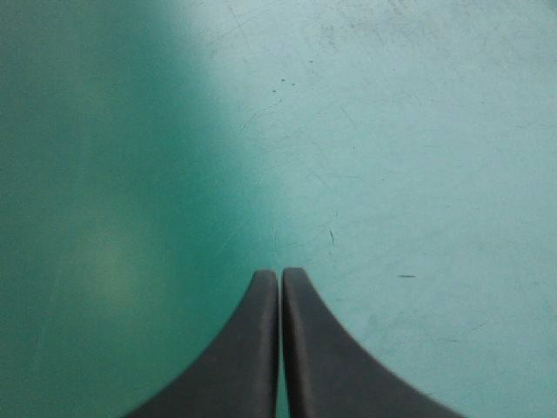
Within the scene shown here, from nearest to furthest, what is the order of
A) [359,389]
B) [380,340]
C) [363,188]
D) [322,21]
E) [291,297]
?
[359,389] < [291,297] < [380,340] < [363,188] < [322,21]

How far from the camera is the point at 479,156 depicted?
28.6 centimetres

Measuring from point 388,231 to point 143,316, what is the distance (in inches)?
6.32

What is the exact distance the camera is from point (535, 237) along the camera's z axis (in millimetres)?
251

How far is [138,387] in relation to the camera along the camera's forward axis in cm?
24.5

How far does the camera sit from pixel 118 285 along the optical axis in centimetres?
28.1

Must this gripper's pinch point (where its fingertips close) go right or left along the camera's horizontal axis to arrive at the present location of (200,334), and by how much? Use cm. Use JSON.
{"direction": "left", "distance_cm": 4.5}

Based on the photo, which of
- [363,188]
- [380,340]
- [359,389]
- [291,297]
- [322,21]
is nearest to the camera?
[359,389]

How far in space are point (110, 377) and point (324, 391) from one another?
0.744ft

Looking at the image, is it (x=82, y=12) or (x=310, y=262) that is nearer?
(x=310, y=262)

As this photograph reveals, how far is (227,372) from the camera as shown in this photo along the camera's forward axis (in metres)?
0.07

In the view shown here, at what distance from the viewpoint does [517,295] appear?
0.773 ft

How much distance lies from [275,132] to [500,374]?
0.21m

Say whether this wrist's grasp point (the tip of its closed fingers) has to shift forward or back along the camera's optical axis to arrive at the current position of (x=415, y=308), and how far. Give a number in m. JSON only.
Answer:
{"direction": "forward", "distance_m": 0.121}

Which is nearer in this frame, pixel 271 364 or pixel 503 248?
pixel 271 364

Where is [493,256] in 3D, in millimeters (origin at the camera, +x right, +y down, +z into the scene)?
(125, 40, 249)

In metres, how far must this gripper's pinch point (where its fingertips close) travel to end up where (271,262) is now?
0.15

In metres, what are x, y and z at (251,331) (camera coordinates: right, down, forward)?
(-0.004, 0.028, 0.084)

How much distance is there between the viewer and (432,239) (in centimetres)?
26.1

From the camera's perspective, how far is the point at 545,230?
0.25 meters

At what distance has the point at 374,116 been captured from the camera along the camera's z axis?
31.9cm

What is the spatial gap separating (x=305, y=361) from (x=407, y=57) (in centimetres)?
32.0

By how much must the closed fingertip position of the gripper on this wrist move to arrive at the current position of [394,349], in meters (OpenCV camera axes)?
(0.062, 0.055, 0.112)

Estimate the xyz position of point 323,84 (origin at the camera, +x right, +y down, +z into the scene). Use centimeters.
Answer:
(3.9, -8.3, 34.6)

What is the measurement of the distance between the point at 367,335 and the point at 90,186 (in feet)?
0.75

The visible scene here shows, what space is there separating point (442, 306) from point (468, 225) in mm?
54
